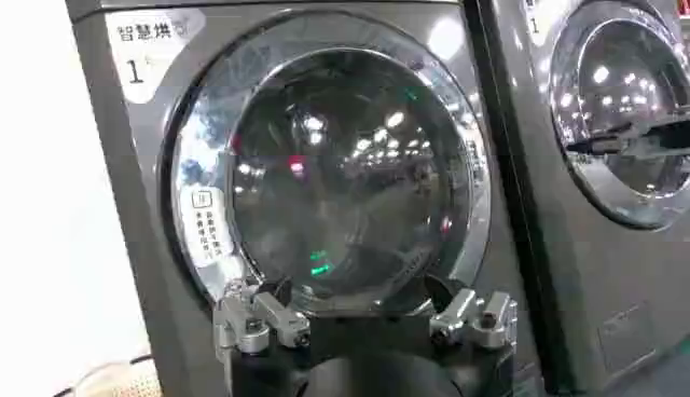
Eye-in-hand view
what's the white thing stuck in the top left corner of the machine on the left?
a sticker with writing on it
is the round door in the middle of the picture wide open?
no, it's shut.
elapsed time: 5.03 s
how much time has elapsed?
5.03 seconds have elapsed.
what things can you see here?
two grey front-loading machines with round doors, some white stickers, and parts of a metal and black gripper.
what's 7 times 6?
42
Depth to the point at x=656, y=41, please.
The point at x=656, y=41 sits about 90.1 cm away.
